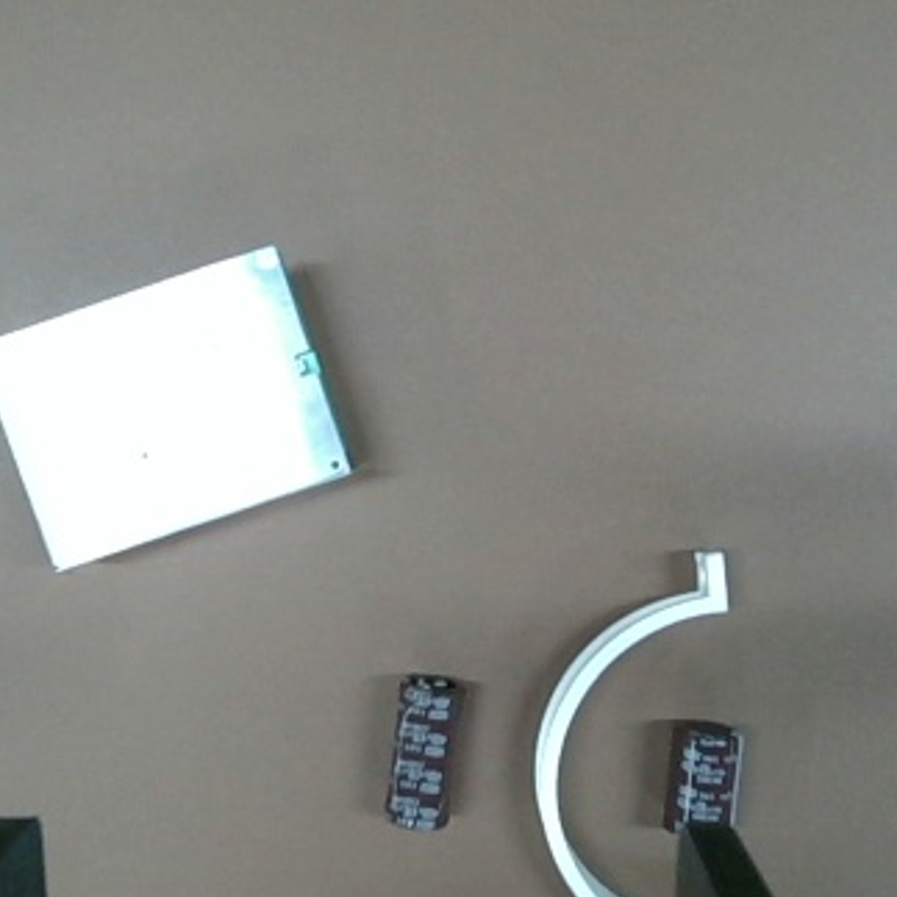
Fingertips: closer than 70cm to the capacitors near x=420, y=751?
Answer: Yes.
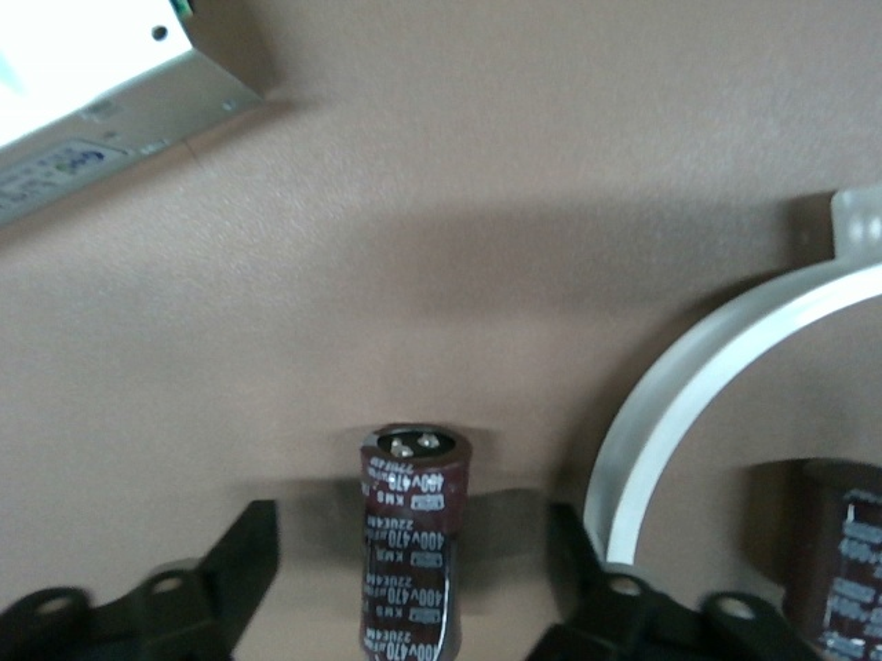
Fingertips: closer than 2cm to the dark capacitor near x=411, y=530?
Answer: No.
